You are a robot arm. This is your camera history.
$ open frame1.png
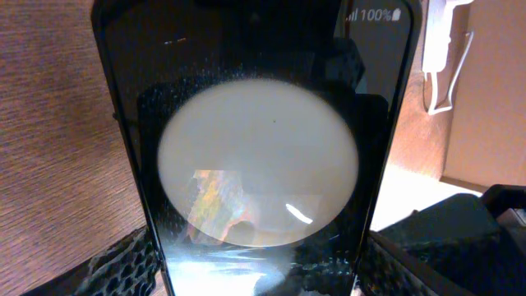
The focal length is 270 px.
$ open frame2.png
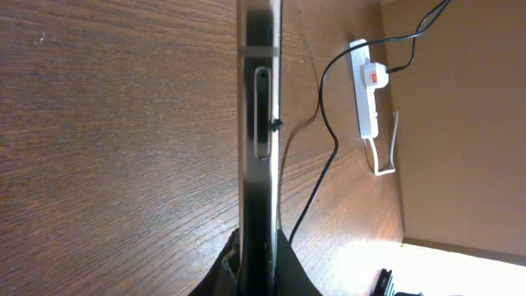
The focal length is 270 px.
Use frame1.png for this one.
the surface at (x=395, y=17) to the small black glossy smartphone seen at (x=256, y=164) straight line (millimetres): 51
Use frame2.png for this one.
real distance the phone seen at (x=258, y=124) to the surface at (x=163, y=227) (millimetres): 153
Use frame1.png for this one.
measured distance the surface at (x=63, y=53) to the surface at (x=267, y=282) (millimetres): 118
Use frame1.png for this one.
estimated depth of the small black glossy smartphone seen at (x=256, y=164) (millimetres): 78
